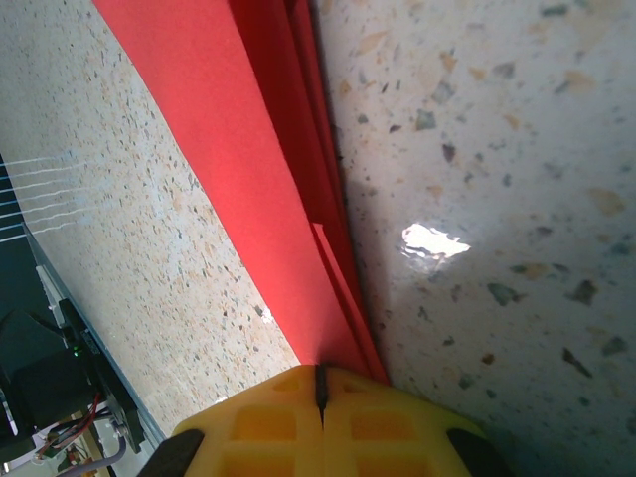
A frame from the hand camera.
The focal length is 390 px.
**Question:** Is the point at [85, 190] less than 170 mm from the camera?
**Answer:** no

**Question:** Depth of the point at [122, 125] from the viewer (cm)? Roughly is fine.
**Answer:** It's about 14 cm away.

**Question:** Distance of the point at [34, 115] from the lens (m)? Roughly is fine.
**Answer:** The camera is 0.26 m from the point at [34, 115].

